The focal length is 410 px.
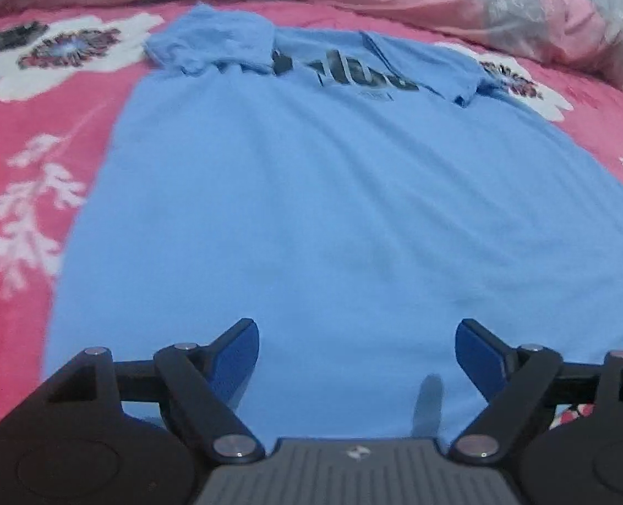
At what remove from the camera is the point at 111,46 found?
0.389 metres

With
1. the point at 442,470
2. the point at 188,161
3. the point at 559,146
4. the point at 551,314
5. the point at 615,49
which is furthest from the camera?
the point at 615,49

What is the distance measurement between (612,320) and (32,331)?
0.315m

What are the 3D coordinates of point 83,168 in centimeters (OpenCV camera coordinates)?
(-14.5, -5.0, 22.8)

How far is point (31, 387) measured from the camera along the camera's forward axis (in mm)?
135

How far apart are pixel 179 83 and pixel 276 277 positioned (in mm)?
213

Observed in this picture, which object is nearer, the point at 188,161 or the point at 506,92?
the point at 188,161

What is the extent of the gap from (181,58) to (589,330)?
39.0 centimetres

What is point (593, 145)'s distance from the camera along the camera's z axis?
41.2 cm

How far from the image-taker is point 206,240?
201mm

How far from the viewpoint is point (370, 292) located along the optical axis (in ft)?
0.651

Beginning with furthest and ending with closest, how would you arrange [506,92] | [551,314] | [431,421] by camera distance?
[506,92] > [551,314] > [431,421]

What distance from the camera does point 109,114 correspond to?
0.937 ft

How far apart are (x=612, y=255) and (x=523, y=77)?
0.435m

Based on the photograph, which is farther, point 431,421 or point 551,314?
point 551,314

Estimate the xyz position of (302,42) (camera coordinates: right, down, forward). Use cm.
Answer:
(-1.4, -23.0, 41.2)

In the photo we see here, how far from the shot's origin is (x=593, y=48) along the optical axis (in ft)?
2.112

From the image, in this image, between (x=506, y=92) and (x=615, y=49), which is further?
(x=615, y=49)

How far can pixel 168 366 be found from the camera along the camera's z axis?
9.0cm

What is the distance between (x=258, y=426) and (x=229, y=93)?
0.857ft

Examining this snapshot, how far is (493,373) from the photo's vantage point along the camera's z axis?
0.107 meters

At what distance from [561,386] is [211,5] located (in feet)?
2.126

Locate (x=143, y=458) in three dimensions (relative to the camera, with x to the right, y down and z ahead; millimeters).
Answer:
(-29, 35, 59)
